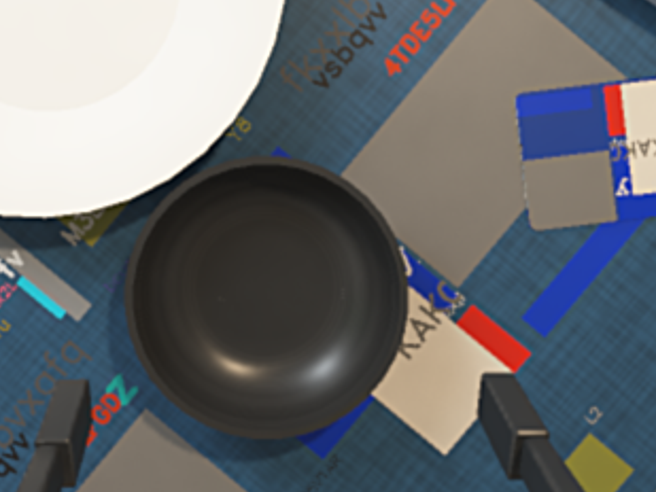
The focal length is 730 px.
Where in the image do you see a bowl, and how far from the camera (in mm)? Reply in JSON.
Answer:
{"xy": [266, 297], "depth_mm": 286}

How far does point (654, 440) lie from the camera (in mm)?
315

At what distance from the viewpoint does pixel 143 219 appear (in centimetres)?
28.1

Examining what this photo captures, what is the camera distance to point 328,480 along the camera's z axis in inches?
11.89

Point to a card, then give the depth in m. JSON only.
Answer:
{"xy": [633, 149], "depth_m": 0.299}

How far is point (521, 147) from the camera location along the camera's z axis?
0.294 meters
